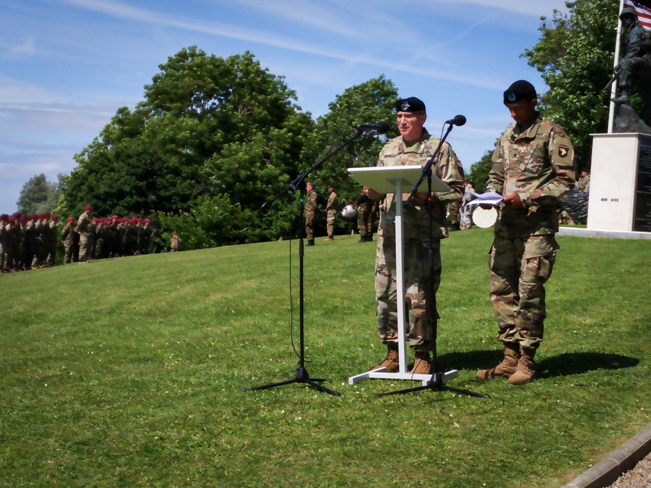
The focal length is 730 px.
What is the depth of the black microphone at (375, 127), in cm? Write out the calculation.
Opposite edges: (356, 128), (389, 127)
Physical span across the line of sight ≈ 28.1 cm
Span in pixels = sqrt((389 - 356)^2 + (128 - 127)^2) = 33 px
Depth = focal length * physical span / span in pixels = 730 * 28.1 / 33 = 621.6 cm
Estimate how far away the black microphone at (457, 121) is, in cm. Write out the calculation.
Opposite edges: (445, 122), (466, 119)
Physical span across the line of sight ≈ 18.7 cm
Span in pixels = sqrt((466 - 445)^2 + (122 - 119)^2) = 21 px
Depth = focal length * physical span / span in pixels = 730 * 18.7 / 21 = 650.0 cm
